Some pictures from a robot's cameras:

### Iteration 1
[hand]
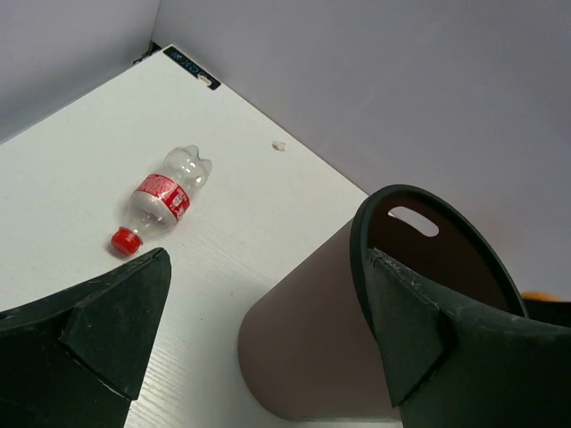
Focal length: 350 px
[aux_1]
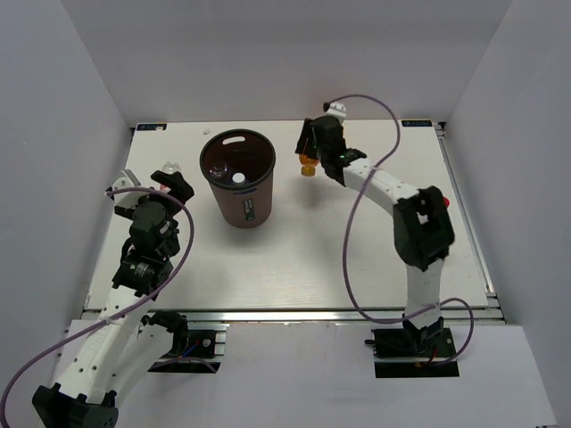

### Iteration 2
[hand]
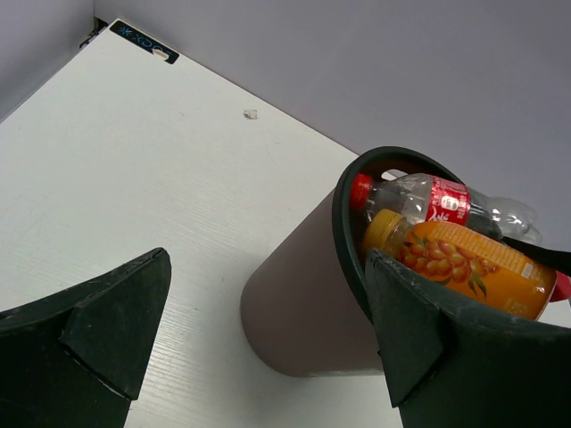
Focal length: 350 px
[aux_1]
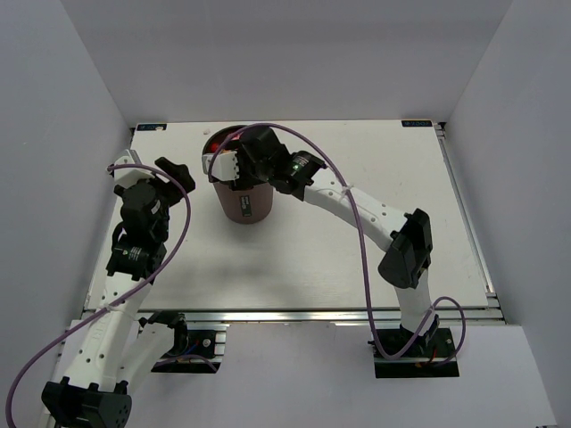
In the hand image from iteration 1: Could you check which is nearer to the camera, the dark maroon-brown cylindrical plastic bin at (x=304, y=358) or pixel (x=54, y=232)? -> The dark maroon-brown cylindrical plastic bin at (x=304, y=358) is in front.
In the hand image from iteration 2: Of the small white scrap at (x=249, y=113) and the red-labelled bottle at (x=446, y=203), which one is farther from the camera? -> I'd go with the small white scrap.
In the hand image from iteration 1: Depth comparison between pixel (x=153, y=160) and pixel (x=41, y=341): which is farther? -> It's pixel (x=153, y=160).
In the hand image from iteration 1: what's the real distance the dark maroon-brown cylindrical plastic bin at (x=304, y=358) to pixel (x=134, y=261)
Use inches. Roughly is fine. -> About 8 inches.
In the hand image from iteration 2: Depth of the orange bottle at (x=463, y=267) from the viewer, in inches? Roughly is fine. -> Roughly 9 inches from the viewpoint.
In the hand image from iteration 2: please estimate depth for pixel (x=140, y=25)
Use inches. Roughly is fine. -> It's 23 inches away.
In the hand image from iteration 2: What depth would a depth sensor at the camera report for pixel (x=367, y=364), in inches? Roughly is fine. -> It's about 11 inches away.
